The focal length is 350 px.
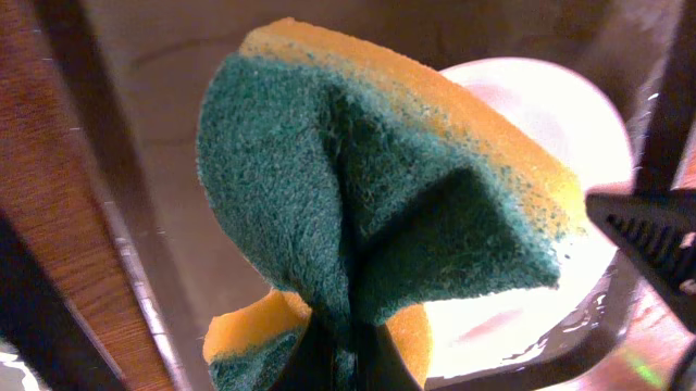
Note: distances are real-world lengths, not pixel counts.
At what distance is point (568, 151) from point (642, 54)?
2.45 inches

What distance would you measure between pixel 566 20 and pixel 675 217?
10.7 cm

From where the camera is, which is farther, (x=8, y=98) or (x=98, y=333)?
(x=98, y=333)

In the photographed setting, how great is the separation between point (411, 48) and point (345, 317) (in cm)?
13.0

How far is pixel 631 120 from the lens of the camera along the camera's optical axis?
201 millimetres

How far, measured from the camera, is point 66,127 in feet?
0.489

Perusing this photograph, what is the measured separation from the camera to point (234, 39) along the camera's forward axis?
149mm

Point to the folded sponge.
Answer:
(381,196)

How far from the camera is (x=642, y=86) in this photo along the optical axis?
194mm

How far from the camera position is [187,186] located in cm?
16.9

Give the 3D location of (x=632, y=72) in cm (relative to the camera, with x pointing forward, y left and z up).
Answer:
(19.0, -15.3, 6.7)

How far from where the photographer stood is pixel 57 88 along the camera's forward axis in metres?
0.143

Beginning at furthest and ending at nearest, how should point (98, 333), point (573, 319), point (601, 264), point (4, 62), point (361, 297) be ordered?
1. point (573, 319)
2. point (601, 264)
3. point (98, 333)
4. point (4, 62)
5. point (361, 297)

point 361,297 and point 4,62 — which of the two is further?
point 4,62

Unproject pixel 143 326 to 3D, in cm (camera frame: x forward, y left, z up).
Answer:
(19.4, 11.5, -7.2)

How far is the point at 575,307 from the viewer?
9.96 inches

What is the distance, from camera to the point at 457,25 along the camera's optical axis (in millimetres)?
163

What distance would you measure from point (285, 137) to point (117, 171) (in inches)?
5.05
